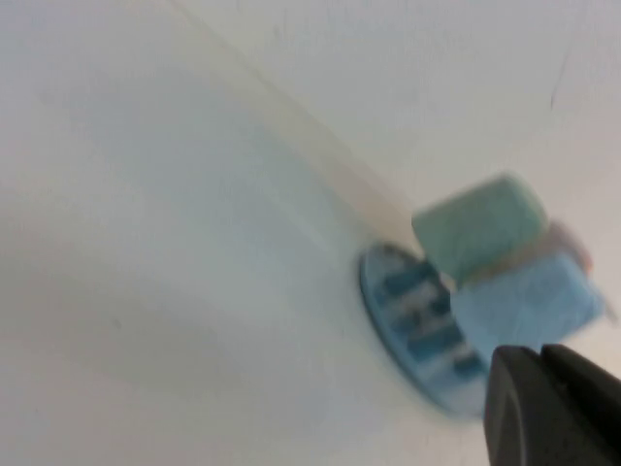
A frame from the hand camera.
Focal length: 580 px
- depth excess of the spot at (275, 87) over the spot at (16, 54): 22.5cm
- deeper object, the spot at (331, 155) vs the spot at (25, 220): the spot at (331, 155)
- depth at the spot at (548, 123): 57.4cm
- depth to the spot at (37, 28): 32.6cm
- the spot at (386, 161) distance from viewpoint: 59.0cm
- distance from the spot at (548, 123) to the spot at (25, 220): 49.3cm
